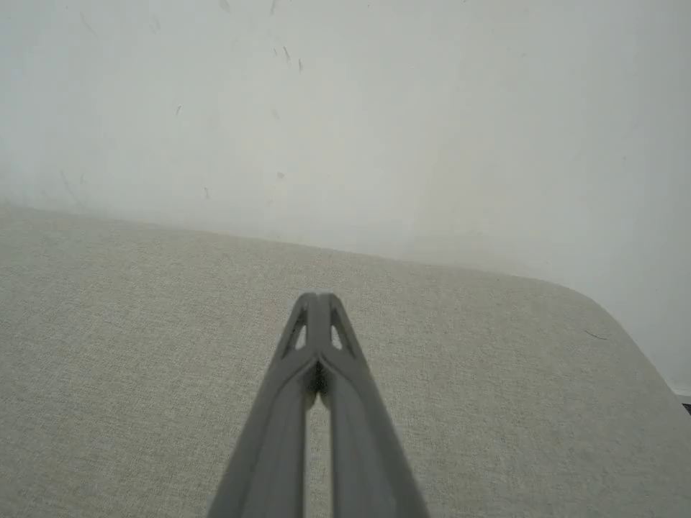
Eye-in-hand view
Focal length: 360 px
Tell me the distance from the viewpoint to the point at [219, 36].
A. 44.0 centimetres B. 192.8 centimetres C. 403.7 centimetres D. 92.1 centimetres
A. 44.0 centimetres
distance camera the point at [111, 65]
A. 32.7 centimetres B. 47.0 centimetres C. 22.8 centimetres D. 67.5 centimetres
B. 47.0 centimetres
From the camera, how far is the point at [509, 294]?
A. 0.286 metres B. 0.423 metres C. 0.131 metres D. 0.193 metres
B. 0.423 metres
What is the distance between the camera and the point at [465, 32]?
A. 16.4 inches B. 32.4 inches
A. 16.4 inches
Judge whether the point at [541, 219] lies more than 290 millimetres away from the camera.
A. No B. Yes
B. Yes
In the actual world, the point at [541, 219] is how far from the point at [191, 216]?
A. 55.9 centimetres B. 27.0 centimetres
A. 55.9 centimetres
